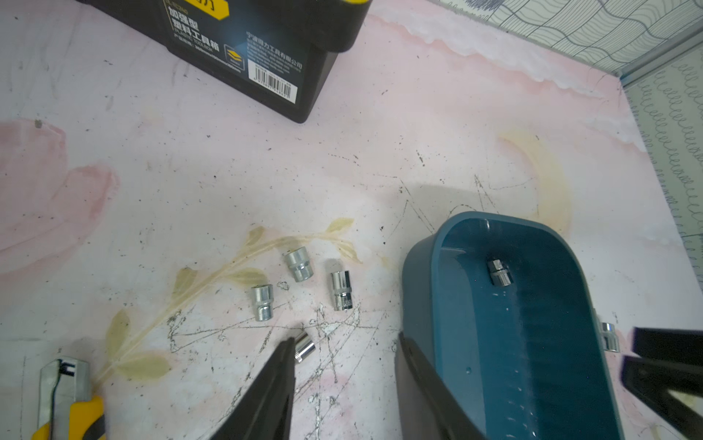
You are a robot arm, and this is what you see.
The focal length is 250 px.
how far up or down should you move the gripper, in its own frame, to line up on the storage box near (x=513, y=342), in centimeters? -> down 13.4 cm
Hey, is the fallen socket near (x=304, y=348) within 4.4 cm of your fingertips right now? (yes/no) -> no
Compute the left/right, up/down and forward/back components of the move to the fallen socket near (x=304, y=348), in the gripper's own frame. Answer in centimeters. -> left 3.3 cm, down 8.3 cm and forward 6.3 cm
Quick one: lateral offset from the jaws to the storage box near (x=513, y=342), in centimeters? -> right 16.9 cm
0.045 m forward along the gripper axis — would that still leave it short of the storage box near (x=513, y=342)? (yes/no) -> yes
